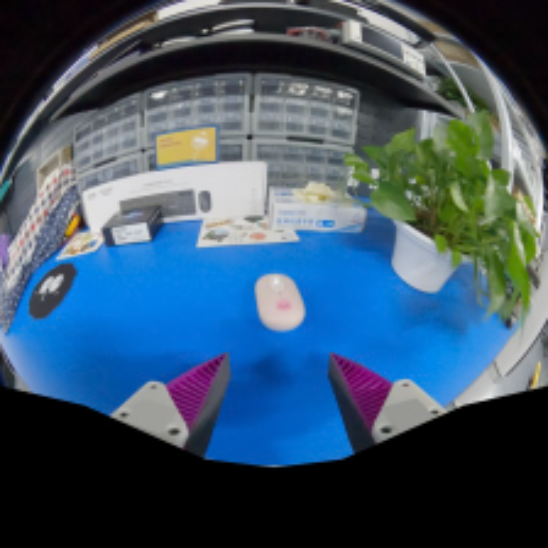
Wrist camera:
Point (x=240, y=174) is 11.4 centimetres above the table.
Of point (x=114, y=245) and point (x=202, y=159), point (x=114, y=245) is lower.
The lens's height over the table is 22.0 centimetres.
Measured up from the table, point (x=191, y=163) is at 14.9 centimetres.
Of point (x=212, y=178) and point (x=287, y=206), point (x=287, y=206) is lower.
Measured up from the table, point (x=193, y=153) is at 17.5 centimetres.
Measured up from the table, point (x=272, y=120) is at 24.8 centimetres.
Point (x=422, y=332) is 0.0 centimetres above the table.
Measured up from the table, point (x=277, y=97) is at 31.8 centimetres.
